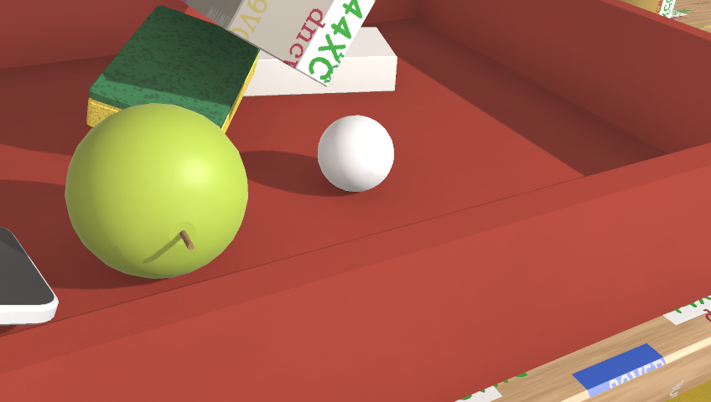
Query: Not the pixel distance, the real one: how far is the sponge located at x=176, y=69 from the ball located at x=355, y=153, in centimeters? Roughly is fine. Number only.
Result: 12
Query: What's the depth to the ball located at x=355, y=153, in centimeters? Roughly is fine. Number only.
Result: 34
Query: Find the distance between point x=388, y=105 and point x=106, y=346. Report lengths in centimeters. Roughly is fine. Number only.
Result: 32
Query: Based on this photo, what's the distance between point x=513, y=306 and point x=191, y=386, in centimeters? Roughly is fine. Number only.
Result: 11
